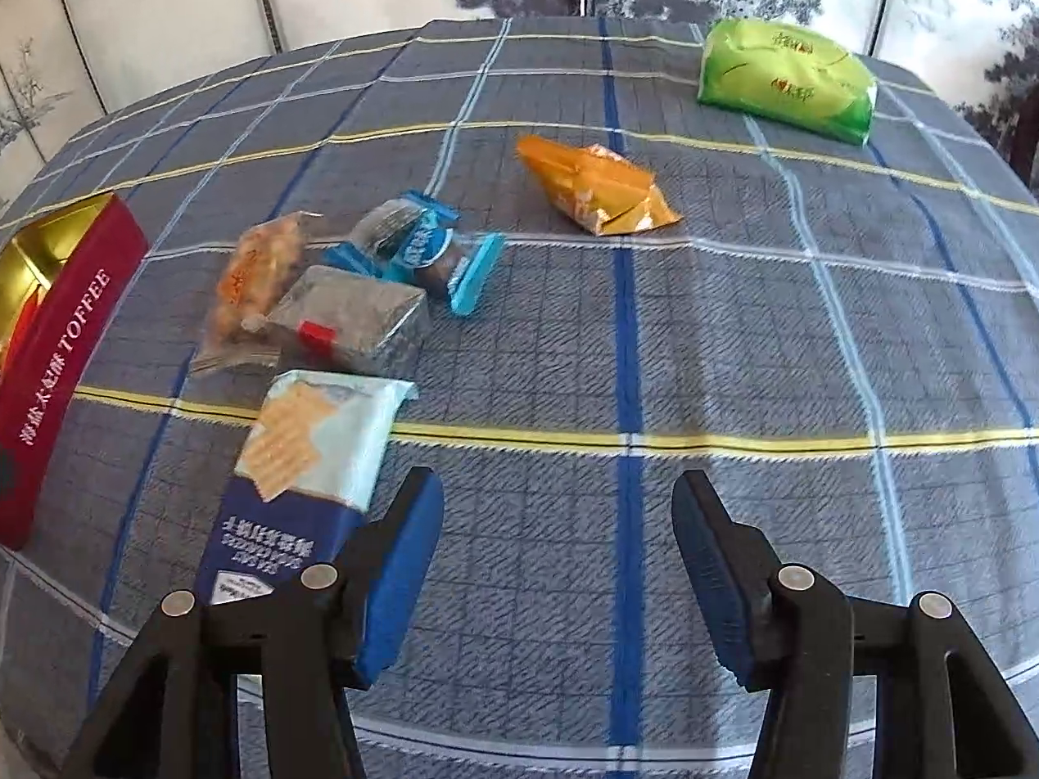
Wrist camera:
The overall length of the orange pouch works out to 3.4 inches.
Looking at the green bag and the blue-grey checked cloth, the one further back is the green bag.
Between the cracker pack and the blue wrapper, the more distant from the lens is the blue wrapper.
